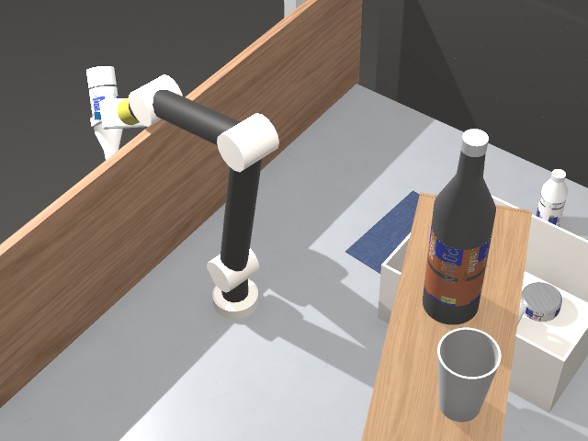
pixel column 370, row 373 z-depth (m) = 2.11
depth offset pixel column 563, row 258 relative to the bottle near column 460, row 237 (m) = 0.92
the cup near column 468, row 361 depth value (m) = 1.29
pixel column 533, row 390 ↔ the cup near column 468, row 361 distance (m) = 0.80
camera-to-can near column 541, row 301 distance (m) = 2.18
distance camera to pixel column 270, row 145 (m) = 1.82
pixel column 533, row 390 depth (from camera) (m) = 2.03
